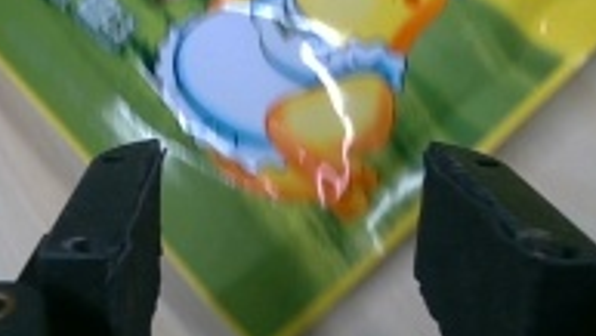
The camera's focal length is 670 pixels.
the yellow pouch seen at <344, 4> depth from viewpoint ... 167 mm
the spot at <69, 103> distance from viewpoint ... 157 mm
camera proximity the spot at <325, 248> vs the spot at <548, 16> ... the spot at <325, 248>
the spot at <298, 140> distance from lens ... 155 mm
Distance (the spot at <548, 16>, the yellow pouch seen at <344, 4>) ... 51 mm
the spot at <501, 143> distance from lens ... 174 mm
